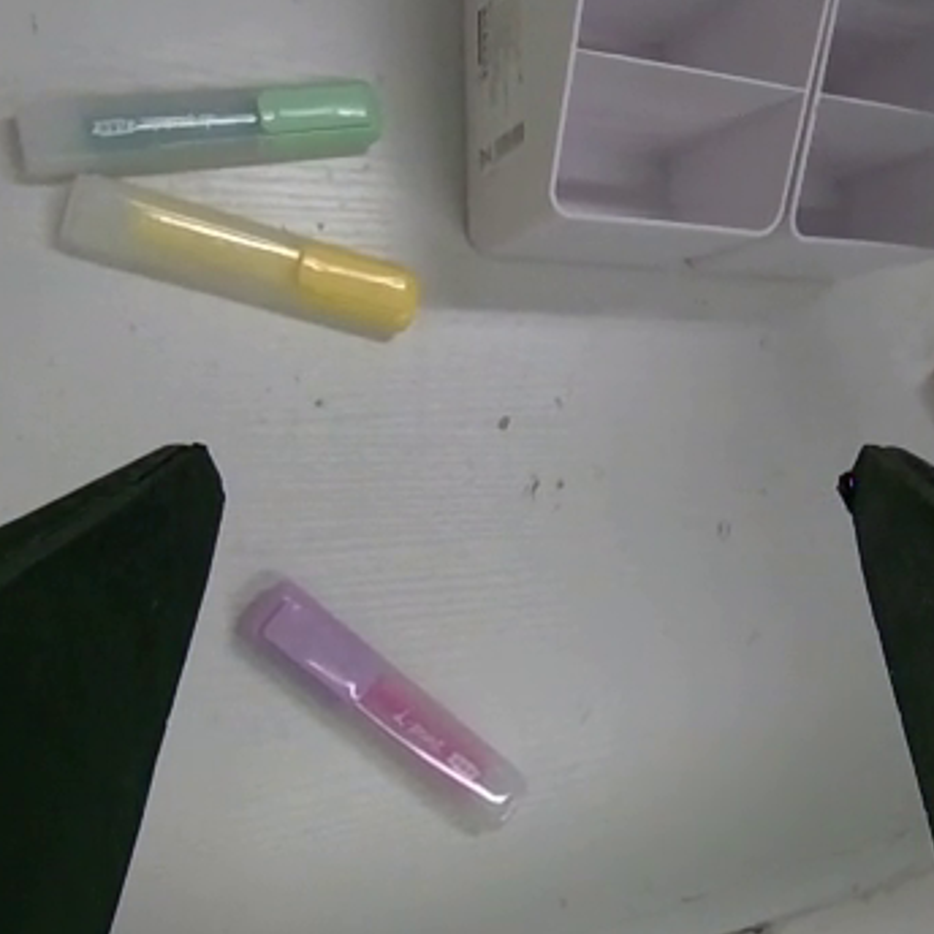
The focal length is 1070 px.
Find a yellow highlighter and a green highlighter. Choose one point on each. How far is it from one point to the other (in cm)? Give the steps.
Yellow highlighter: pixel (123, 226), depth ≈ 33.7 cm
Green highlighter: pixel (291, 120), depth ≈ 36.0 cm
Difference across the image ≈ 6.1 cm
Depth difference = 36.0 − 33.7 = 2.3 cm
Distance = √(difference across the image² + depth difference²) = √(6.1² + 2.3²) = 6.5 cm
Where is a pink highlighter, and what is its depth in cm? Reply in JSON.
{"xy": [286, 623], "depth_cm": 34.2}
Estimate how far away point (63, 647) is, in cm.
10.6
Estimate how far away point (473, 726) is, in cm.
38.2
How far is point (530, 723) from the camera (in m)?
0.392
